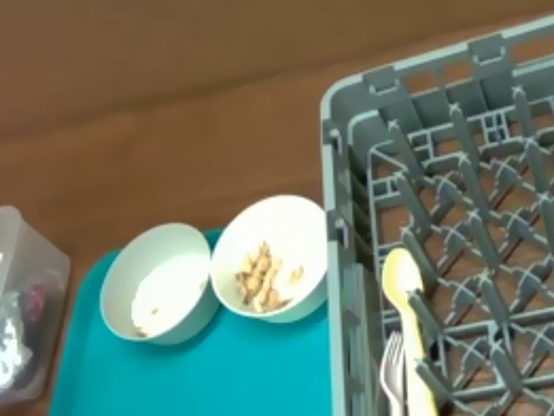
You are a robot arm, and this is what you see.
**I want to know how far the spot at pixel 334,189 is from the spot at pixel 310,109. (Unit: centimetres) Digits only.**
22.6

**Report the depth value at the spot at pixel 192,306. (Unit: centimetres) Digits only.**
67.7

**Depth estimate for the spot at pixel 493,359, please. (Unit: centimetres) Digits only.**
48.7

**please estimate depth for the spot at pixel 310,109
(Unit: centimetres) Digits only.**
76.8

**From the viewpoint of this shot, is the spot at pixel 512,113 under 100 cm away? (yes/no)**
yes

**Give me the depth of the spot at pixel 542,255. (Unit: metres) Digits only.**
0.544

